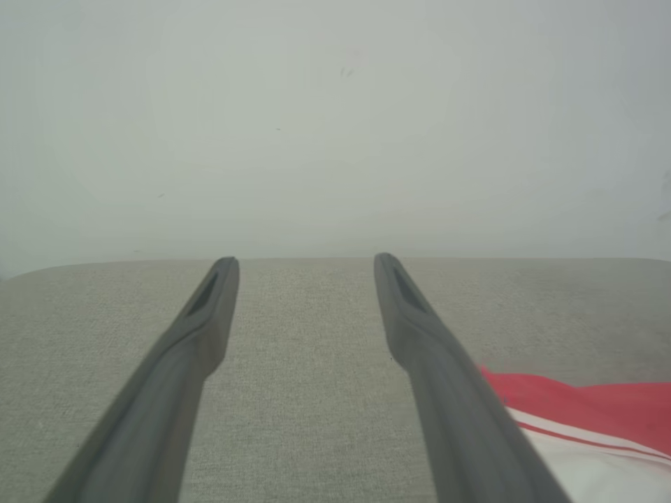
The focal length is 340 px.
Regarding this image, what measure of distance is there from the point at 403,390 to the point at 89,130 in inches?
23.69

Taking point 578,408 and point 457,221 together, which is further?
point 457,221

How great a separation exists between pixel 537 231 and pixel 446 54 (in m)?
0.415

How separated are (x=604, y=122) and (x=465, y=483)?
80.7 cm

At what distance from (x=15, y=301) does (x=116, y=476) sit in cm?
47.4

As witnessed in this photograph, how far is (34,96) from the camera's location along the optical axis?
492 mm

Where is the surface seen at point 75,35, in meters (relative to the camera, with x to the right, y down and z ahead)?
(-0.383, -0.317, 0.463)

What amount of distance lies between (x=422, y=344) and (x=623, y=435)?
11.67 inches

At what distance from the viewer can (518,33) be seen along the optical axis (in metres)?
0.545

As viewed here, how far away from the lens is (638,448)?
250 mm

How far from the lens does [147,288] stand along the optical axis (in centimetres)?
40.7

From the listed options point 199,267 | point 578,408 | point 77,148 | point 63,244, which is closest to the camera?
point 578,408

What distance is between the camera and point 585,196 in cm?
70.8

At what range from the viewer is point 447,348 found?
73 mm

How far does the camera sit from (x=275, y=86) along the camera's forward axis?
535mm

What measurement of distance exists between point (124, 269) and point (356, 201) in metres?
0.395

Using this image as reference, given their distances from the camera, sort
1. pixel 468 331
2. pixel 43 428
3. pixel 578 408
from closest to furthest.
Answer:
pixel 43 428 → pixel 578 408 → pixel 468 331

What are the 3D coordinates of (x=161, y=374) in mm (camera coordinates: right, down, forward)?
(-33, 23, 65)

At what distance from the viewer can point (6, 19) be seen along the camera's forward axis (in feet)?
1.439

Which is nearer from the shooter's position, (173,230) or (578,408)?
(578,408)

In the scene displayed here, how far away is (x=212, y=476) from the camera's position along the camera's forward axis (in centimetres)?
22.1

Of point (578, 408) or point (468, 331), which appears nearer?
point (578, 408)

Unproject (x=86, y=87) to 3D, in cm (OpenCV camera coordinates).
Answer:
(-38.7, -25.5, 49.7)
